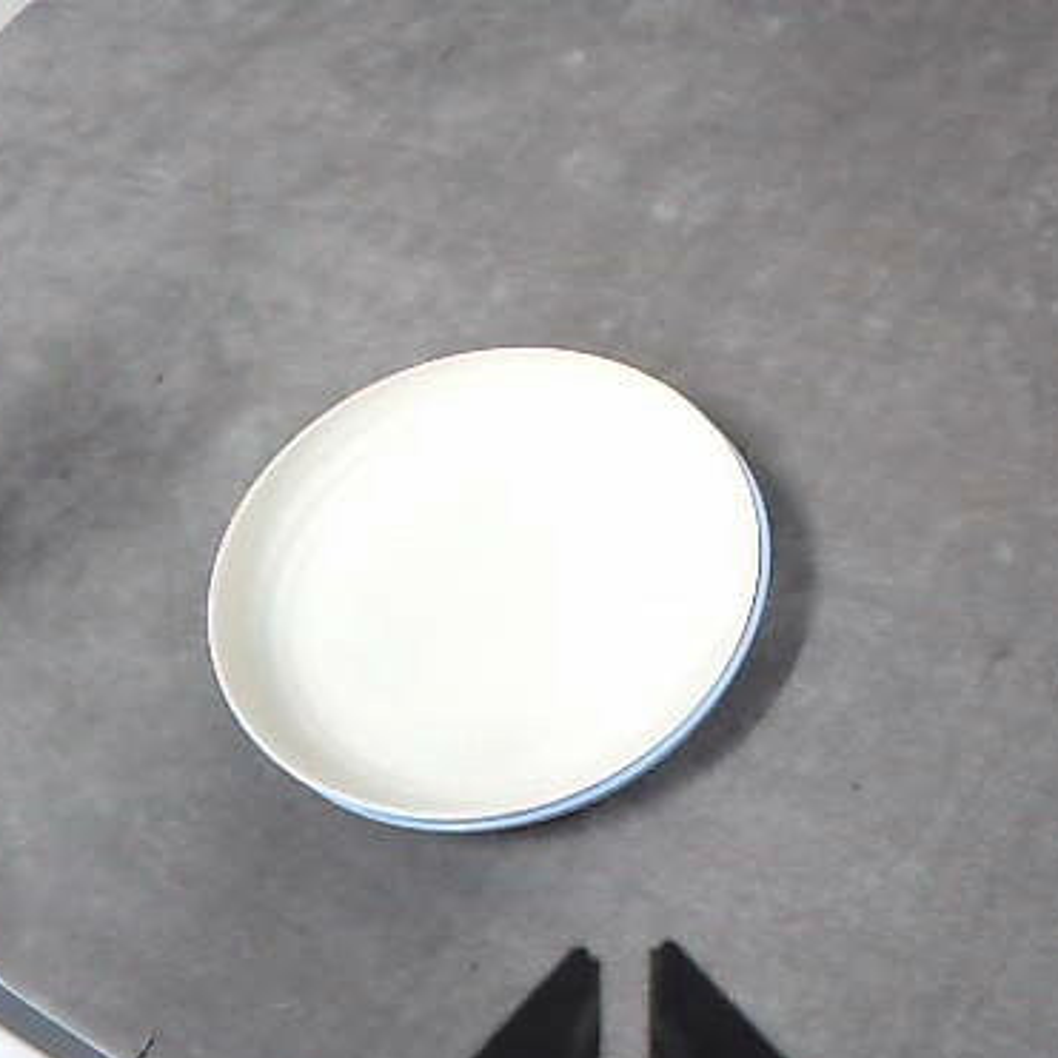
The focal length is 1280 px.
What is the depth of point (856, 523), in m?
0.473
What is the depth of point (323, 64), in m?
0.711
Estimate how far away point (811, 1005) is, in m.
0.386
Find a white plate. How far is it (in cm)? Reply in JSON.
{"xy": [491, 577], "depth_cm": 48.7}
